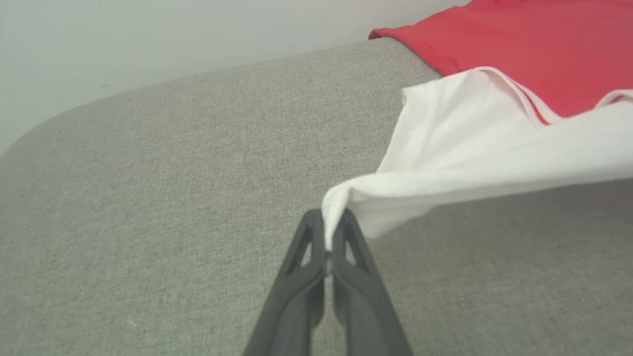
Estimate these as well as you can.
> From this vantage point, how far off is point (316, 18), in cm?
47.9 cm
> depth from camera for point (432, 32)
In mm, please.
337 mm
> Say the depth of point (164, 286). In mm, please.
179 mm
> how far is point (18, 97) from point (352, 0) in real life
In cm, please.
49.5 cm
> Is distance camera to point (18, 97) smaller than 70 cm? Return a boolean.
true
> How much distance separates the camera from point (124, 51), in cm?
49.3 cm
